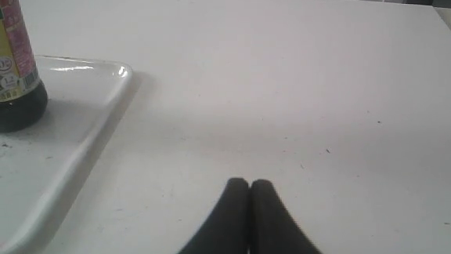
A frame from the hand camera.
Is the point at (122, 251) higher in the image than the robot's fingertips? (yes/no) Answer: No.
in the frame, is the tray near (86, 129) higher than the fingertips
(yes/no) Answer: Yes.
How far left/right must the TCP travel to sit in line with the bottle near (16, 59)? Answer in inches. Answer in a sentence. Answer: With respect to the gripper tips, the lateral displacement of the bottle near (16, 59) is 7.5in to the left.
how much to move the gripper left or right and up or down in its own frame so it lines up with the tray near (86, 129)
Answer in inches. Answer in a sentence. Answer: Aligning the claw with the tray near (86, 129) in the gripper frame takes 5.9in to the left and 3.0in down.
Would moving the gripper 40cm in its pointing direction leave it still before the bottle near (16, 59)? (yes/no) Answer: no
